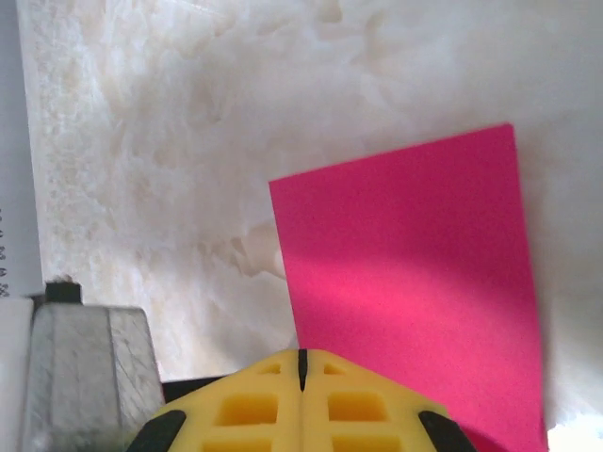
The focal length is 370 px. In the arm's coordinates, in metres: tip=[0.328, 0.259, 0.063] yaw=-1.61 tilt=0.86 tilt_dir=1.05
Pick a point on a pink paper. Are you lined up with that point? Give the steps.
Pink paper: pixel (405, 242)
Where the gripper would land if lowered vertically: (408, 321)
Error right in the image ≈ -0.001 m
Error up in the image ≈ 0.027 m
Image right, in the arm's axes = (cos(yaw), sin(yaw)) = (cos(-1.61), sin(-1.61)) = (-0.039, -0.999)
Image up, in the arm's axes = (-sin(yaw), cos(yaw)) = (0.999, -0.039)
Move = error right × image right + error up × image up = -0.001 × (-0.039, -0.999) + 0.027 × (0.999, -0.039) = (0.027, 0.000) m
Target = tip + move = (0.328, 0.259) + (0.027, 0.000) = (0.355, 0.259) m
Distance to move = √(0.027² + 0.000²) = 0.027 m
Lined up (within 0.02 m)? 0.027 ≥ 0.02, so no
